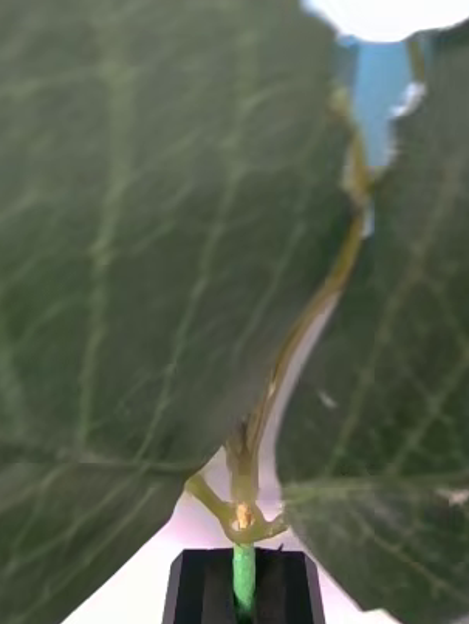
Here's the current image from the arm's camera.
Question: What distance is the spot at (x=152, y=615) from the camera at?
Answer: 12.1 centimetres

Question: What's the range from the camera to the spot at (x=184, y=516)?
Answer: 11.4 centimetres

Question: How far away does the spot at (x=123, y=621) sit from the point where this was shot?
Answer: 12.3 centimetres

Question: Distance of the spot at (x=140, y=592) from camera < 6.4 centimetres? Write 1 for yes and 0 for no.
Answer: 0

